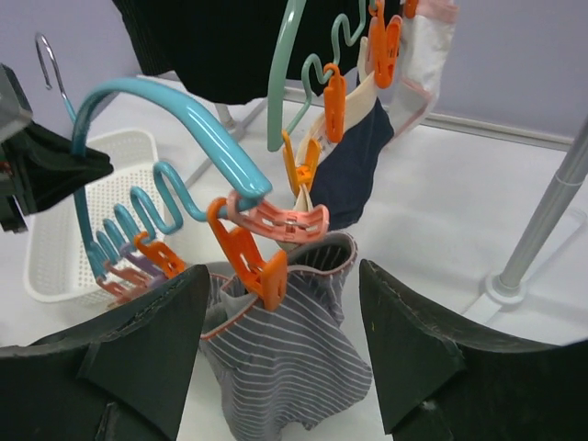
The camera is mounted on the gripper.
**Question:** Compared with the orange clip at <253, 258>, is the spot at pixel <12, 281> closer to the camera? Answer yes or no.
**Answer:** no

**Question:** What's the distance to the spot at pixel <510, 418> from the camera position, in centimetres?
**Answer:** The camera sees the spot at pixel <510, 418> at a depth of 5.1 centimetres.

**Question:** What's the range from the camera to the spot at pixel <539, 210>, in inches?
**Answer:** Measured from the camera, the spot at pixel <539, 210> is 14.8 inches away.

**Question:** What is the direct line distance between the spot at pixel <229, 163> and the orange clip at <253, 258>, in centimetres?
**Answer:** The orange clip at <253, 258> lies at a distance from the spot at pixel <229, 163> of about 4.4 centimetres.

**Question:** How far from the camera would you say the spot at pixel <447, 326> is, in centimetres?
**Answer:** Looking through the camera, the spot at pixel <447, 326> is about 8.1 centimetres away.

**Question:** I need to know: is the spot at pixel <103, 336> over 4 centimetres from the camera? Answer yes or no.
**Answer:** yes

